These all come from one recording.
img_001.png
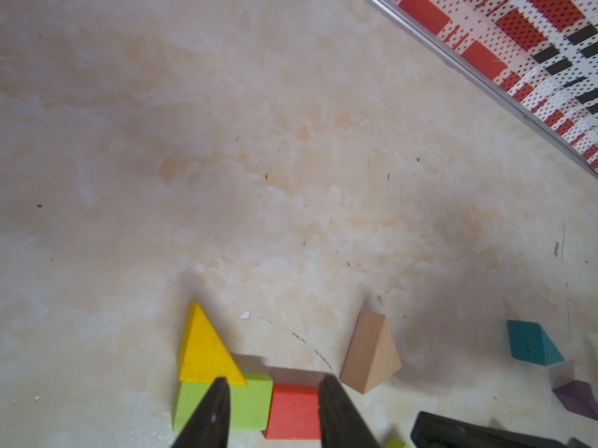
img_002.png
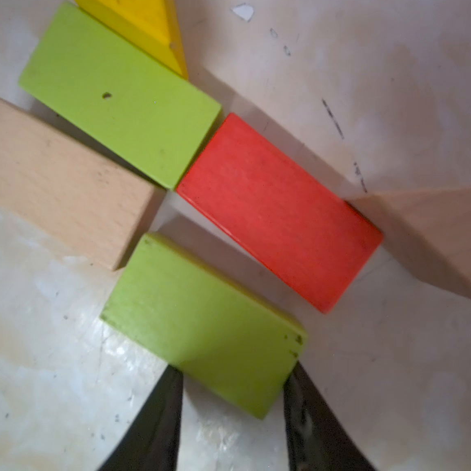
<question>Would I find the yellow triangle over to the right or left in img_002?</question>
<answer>left</answer>
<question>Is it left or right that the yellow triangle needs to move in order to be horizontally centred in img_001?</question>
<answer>right</answer>
